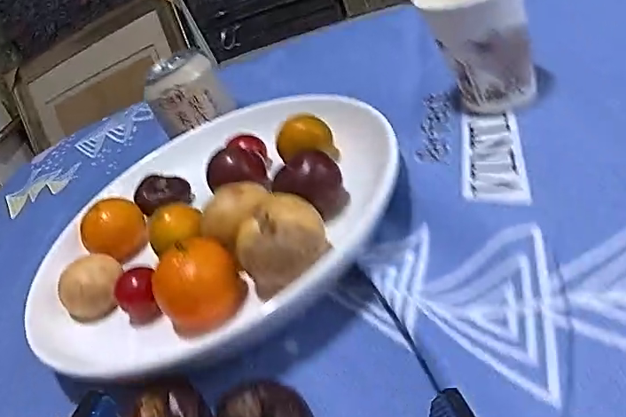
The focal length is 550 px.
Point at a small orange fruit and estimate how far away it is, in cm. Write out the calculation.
Position in the image: (200, 290)
Edge pixels: (156, 302), (237, 267)
Size in the image = √((237 − 156)² + (302 − 267)²) = 88 px
Physical size ≈ 4.5 cm
Distance from the camera = focal length × physical size ÷ size in the image = 550 × 4.5 ÷ 88 = 28.1 cm
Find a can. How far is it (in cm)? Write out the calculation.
Position in the image: (185, 94)
Edge pixels: (151, 108), (217, 75)
Size in the image = √((217 − 151)² + (108 − 75)²) = 74 px
Physical size ≈ 6.1 cm
Distance from the camera = focal length × physical size ÷ size in the image = 550 × 6.1 ÷ 74 = 45.3 cm
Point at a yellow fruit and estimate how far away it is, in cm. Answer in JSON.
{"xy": [171, 223], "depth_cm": 31.8}
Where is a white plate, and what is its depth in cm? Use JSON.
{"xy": [102, 350], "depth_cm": 30.9}
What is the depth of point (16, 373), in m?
0.353
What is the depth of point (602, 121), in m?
0.272
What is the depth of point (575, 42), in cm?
35.0
